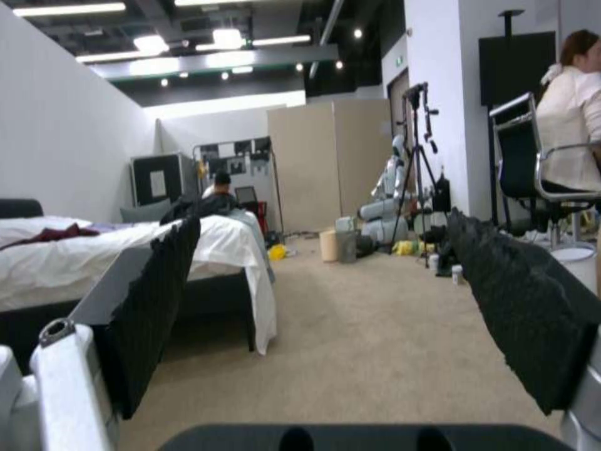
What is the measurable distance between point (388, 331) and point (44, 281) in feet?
5.806

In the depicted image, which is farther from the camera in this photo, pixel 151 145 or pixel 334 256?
pixel 151 145

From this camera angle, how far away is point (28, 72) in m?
2.928

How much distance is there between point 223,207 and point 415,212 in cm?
307.4

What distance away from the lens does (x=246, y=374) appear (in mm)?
1445

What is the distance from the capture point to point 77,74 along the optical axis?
371.0 centimetres

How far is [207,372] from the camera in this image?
1.503 meters

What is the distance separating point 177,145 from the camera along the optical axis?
19.895 ft

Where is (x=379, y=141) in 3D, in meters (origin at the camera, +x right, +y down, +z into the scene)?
(1.593, -1.289, 6.194)

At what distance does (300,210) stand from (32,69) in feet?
13.018

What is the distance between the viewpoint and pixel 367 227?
389.4 cm

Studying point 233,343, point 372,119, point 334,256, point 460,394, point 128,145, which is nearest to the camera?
point 460,394

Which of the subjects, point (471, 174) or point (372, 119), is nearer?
point (471, 174)

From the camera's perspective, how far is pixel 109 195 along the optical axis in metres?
4.196

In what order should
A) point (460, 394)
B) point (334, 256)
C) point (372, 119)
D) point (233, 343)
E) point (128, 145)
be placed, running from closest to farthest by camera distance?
1. point (460, 394)
2. point (233, 343)
3. point (334, 256)
4. point (128, 145)
5. point (372, 119)

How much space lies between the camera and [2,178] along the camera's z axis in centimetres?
252.3

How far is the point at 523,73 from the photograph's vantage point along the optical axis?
3.420 metres

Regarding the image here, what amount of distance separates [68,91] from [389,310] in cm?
395.3

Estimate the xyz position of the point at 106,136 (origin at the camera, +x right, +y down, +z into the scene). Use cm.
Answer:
(-274.7, -94.1, 427.1)

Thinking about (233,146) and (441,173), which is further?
(233,146)

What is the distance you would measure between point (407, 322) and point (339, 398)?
706 millimetres

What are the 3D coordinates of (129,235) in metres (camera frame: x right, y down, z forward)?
(-0.924, 0.038, 1.627)

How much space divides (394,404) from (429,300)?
1.010m
